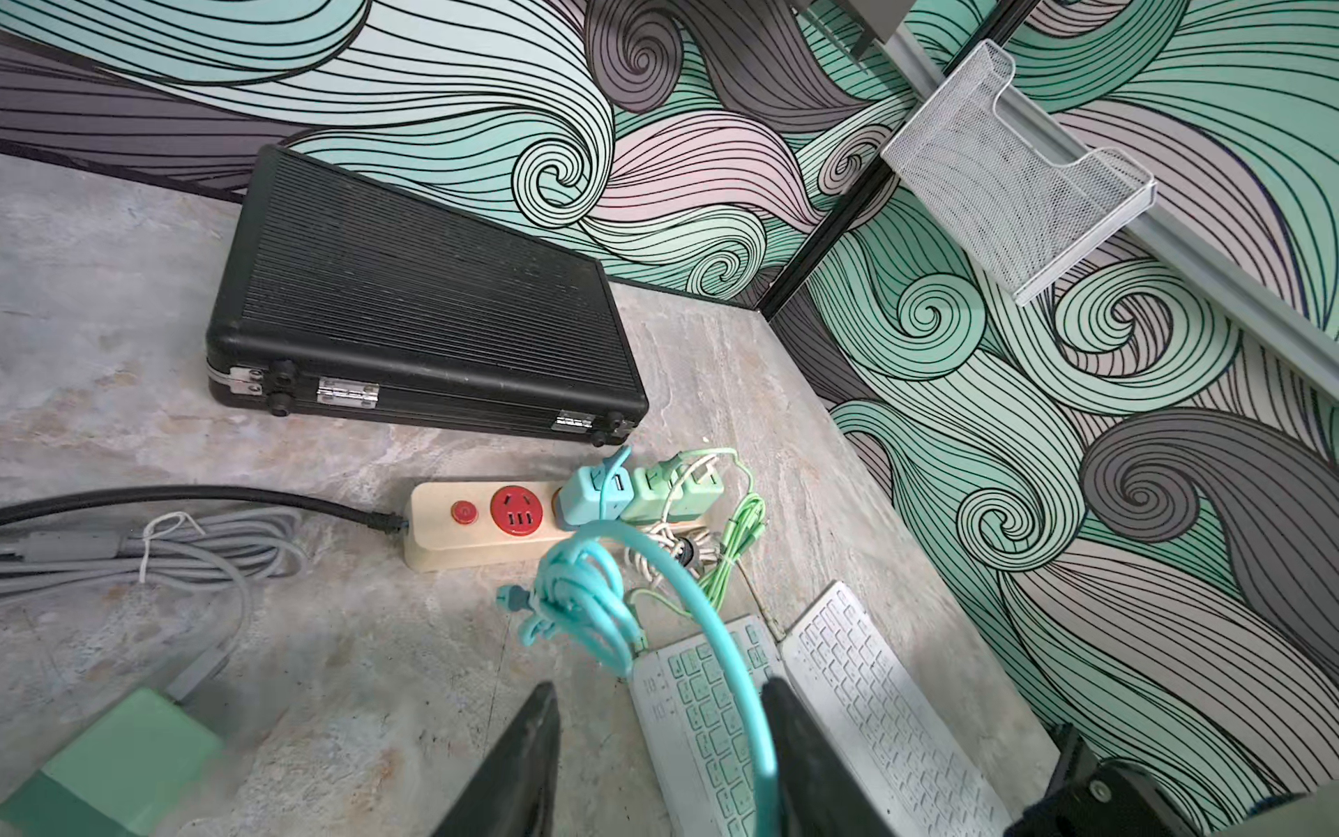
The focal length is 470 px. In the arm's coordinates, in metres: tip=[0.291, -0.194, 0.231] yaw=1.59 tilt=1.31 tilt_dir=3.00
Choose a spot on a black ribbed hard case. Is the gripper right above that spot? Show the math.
Black ribbed hard case: at (392, 309)
Where the gripper would land: below the image
Error right in the image ≈ -0.125 m
Error up in the image ≈ 0.256 m
Image right, in the arm's axes = (cos(yaw), sin(yaw)) = (cos(1.59), sin(1.59)) = (-0.019, 1.000)
Image up, in the arm's axes = (-sin(yaw), cos(yaw)) = (-1.000, -0.019)
Move = error right × image right + error up × image up = -0.125 × (-0.019, 1.000) + 0.256 × (-1.000, -0.019) = (-0.254, -0.130) m
New position = tip + move = (0.291, -0.194) + (-0.254, -0.130) = (0.037, -0.324) m
Distance to move = √((-0.254)² + (-0.130)²) = 0.285 m
Lined up (within 0.02 m)? 0.285 ≥ 0.02, so no
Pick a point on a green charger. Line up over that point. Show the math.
Green charger: at (109, 786)
Where the gripper would land: below the image
Error right in the image ≈ -0.126 m
Error up in the image ≈ 0.006 m
Image right, in the arm's axes = (cos(yaw), sin(yaw)) = (cos(1.59), sin(1.59)) = (-0.019, 1.000)
Image up, in the arm's axes = (-sin(yaw), cos(yaw)) = (-1.000, -0.019)
Move = error right × image right + error up × image up = -0.126 × (-0.019, 1.000) + 0.006 × (-1.000, -0.019) = (-0.004, -0.126) m
New position = tip + move = (0.291, -0.194) + (-0.004, -0.126) = (0.287, -0.320) m
Distance to move = √((-0.004)² + (-0.126)²) = 0.126 m
Already lined up (within 0.02 m)? 0.126 ≥ 0.02, so no
